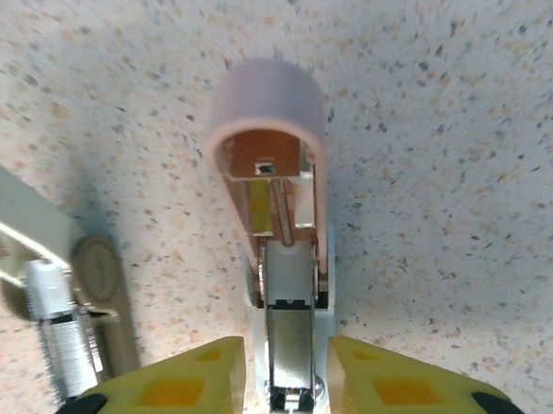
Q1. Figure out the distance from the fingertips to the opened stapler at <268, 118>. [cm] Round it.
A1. 6

